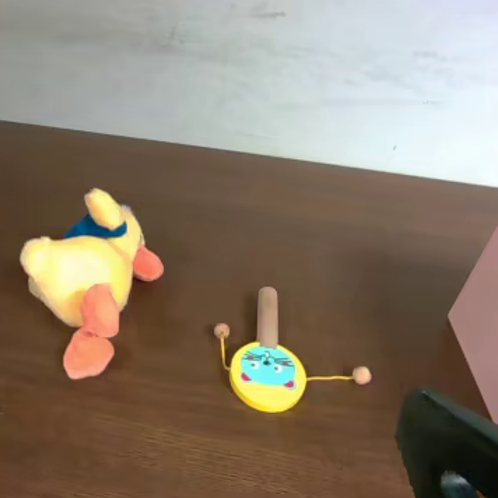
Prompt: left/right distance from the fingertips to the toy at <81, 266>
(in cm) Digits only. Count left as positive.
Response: +7

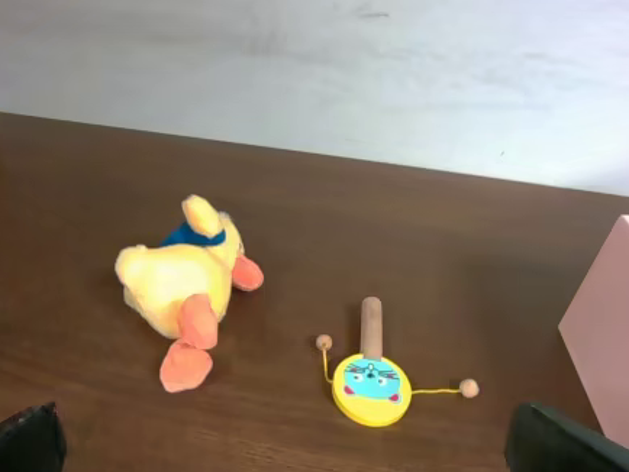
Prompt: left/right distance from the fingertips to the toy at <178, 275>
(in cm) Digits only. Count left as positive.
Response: +7

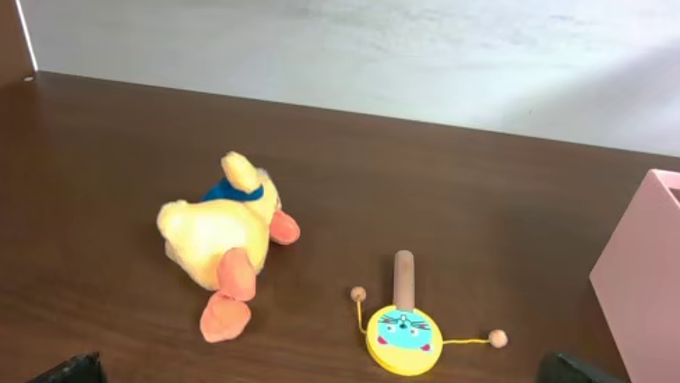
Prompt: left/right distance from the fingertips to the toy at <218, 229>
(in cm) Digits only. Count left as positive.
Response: +7

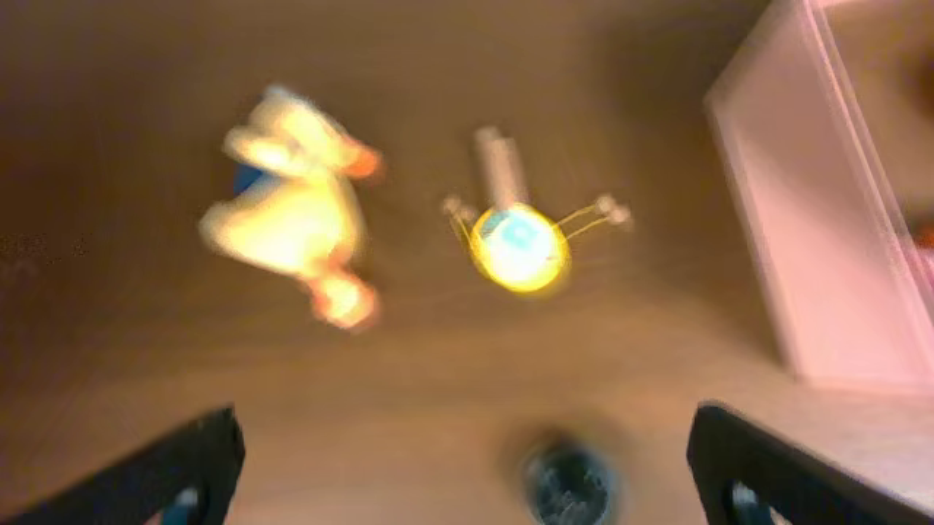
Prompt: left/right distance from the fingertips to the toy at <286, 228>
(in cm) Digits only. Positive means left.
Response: +11

